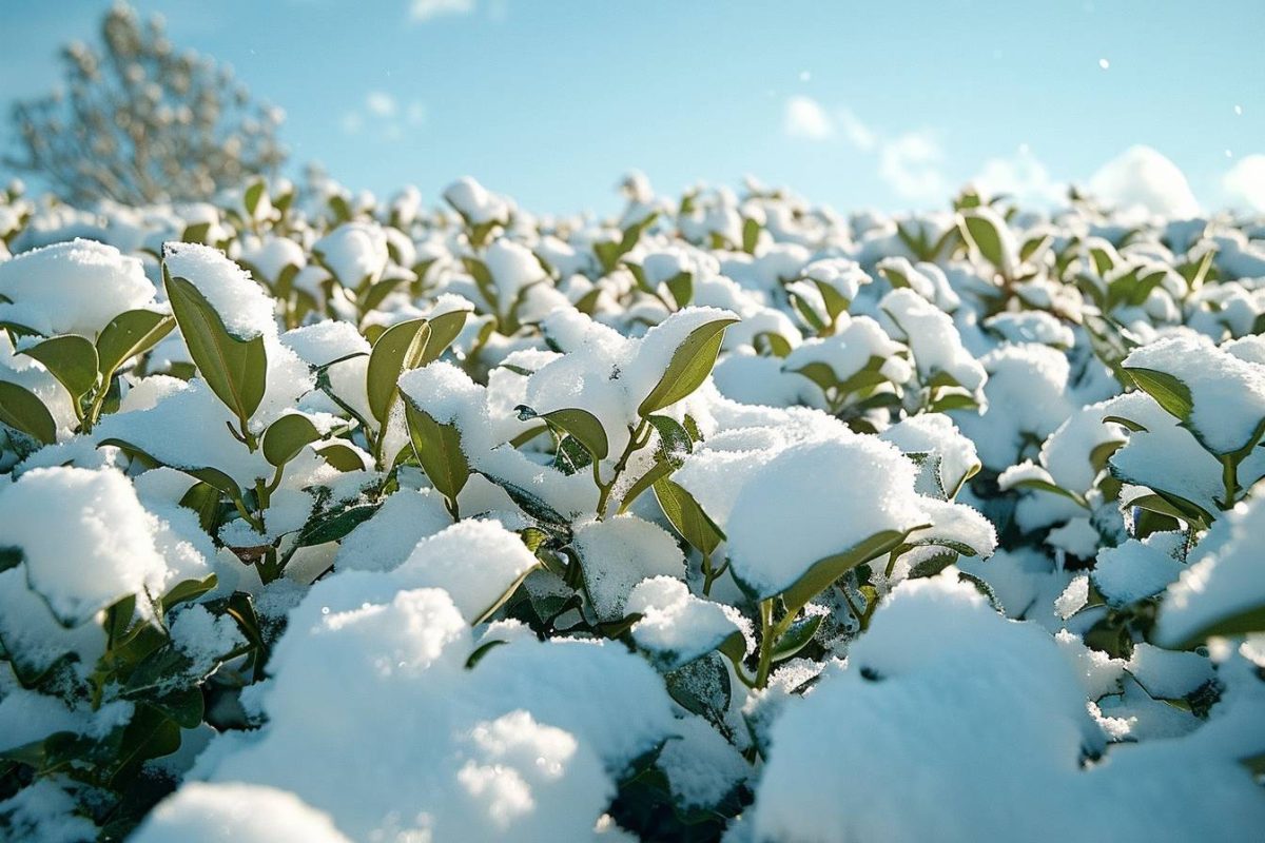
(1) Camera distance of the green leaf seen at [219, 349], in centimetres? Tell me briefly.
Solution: From the viewpoint of this photo, the green leaf seen at [219, 349] is 28.3 cm away.
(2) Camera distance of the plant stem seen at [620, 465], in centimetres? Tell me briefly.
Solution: From the viewpoint of this photo, the plant stem seen at [620, 465] is 30.0 cm away.
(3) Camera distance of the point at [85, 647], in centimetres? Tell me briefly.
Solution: From the viewpoint of this photo, the point at [85, 647] is 24.6 cm away.
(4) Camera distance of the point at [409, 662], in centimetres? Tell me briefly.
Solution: From the viewpoint of this photo, the point at [409, 662] is 22.0 cm away.
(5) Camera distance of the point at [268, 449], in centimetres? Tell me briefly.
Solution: From the viewpoint of this photo, the point at [268, 449] is 28.7 cm away.
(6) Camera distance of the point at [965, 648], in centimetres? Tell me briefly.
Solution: From the viewpoint of this photo, the point at [965, 648] is 21.8 cm away.
